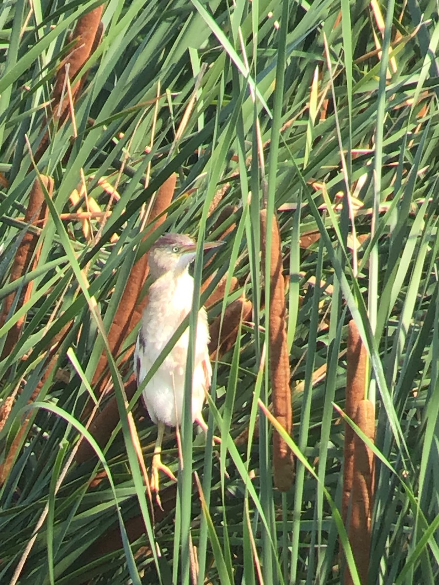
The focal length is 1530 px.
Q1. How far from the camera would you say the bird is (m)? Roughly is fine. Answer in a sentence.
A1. The z-distance from the camera to the bird is 1.6 m.

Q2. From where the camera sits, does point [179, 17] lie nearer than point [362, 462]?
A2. No

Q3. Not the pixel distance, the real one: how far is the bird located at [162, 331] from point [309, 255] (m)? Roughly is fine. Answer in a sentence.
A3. A string stretched from the bird located at [162, 331] to point [309, 255] would measure 0.2 m.

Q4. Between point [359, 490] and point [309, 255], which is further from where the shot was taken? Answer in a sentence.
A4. Of the two, point [309, 255] and point [359, 490], the farther is point [309, 255].

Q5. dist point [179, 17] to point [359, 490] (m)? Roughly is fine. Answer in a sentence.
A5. As the crow flies, point [179, 17] to point [359, 490] is 0.5 m.

